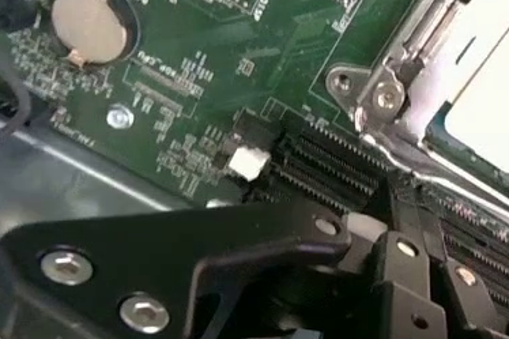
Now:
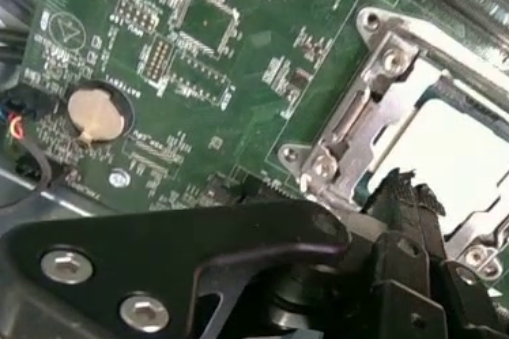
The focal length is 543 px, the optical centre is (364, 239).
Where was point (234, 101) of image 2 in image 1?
[272, 8]
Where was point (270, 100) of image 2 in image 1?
[319, 5]
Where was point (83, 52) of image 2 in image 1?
out of view
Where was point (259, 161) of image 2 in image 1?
[301, 92]
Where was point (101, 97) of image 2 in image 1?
[96, 0]
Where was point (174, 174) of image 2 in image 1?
[191, 112]
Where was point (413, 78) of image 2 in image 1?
out of view
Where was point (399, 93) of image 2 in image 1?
out of view
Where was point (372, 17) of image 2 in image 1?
out of view
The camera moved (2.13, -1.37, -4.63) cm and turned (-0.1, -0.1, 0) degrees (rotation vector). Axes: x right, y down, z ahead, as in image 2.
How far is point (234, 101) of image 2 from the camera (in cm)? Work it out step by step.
Match in image 1: (272, 8)
Lens distortion: small
With the camera's turn undone = (272, 8) rotated by (0.1, 0.1, 0) degrees = (273, 7)
Shift in y = 7 - 101 = -94 px
Pixels from centre = 7 - 239 = -232 px
Depth = (focal length × move down - pixels from centre × move ahead) / shift = (543 × (-1.37) - (-232) × (-4.63)) / (-94) = (-743.91 - 1074.16) / (-94) = -1818.07 / (-94) = 19.3 cm
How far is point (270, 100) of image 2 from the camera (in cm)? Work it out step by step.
Match in image 1: (319, 5)
Lens distortion: small
With the camera's turn undone = (319, 5) rotated by (0.1, 0.1, 0) degrees = (320, 4)
Shift in y = 4 - 100 = -96 px
Pixels from centre = 4 - 239 = -235 px
Depth = (focal length × move down - pixels from centre × move ahead) / shift = (543 × (-1.37) - (-235) × (-4.63)) / (-96) = (-743.91 - 1088.05) / (-96) = -1831.96 / (-96) = 19.1 cm
